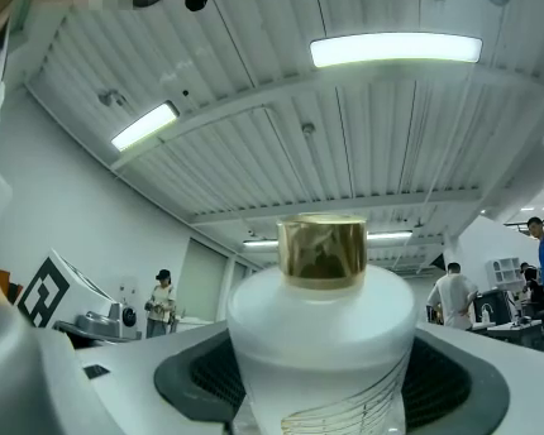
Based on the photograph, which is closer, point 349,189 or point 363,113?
point 363,113

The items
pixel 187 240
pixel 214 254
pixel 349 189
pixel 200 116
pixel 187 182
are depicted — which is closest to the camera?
pixel 200 116

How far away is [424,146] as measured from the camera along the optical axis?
1631 mm

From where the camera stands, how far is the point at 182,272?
4162mm

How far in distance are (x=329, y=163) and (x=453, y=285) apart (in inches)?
87.47

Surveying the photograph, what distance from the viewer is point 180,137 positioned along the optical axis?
229.7 cm

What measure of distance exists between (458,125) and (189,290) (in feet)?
18.099

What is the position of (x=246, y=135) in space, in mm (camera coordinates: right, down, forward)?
(-323, -928, 2147)

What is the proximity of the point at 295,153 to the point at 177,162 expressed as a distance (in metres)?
1.722

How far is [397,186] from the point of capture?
7.593 feet

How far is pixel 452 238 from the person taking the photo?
283.1cm

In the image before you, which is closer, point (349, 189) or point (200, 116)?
point (200, 116)

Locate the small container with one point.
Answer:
[321,362]

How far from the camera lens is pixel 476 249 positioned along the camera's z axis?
8.744ft

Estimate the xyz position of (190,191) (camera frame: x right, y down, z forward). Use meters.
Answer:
(-1.437, -0.449, 3.364)

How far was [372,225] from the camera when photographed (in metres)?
3.392

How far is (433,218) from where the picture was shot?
2759 millimetres

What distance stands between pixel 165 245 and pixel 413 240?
5.384 metres
